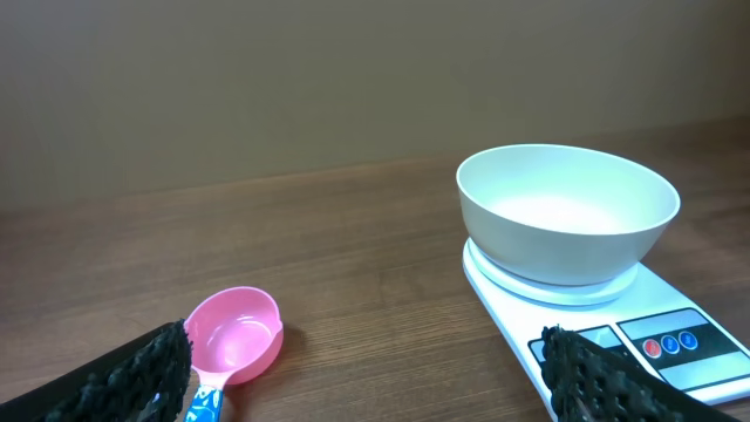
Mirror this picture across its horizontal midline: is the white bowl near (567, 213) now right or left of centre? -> right
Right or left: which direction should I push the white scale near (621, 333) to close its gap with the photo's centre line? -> left
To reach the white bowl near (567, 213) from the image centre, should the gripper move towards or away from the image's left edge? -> away from
